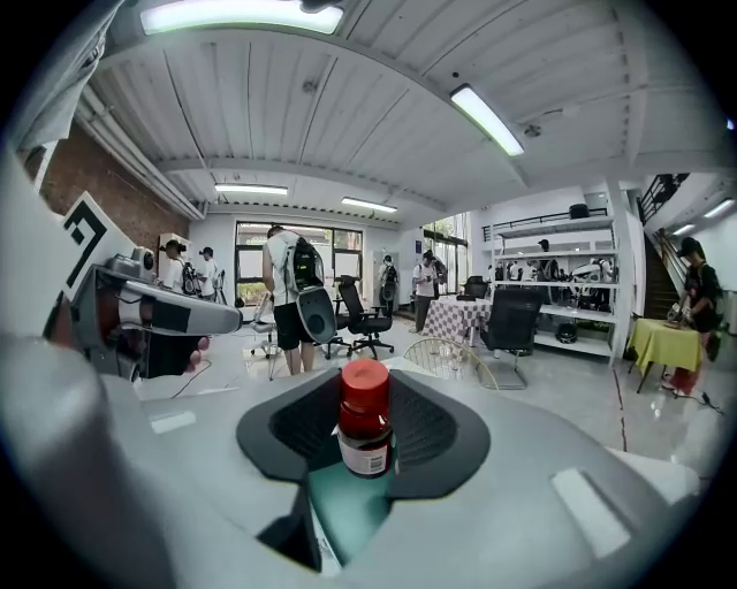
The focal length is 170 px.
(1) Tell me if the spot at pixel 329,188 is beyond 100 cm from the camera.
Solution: Yes.
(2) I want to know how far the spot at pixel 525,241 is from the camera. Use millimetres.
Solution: 4811
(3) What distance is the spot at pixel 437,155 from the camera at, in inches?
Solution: 83.7
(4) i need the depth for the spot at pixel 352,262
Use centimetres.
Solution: 508.0
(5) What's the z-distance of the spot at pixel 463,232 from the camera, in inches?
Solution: 192.1
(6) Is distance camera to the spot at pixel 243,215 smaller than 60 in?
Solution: No.
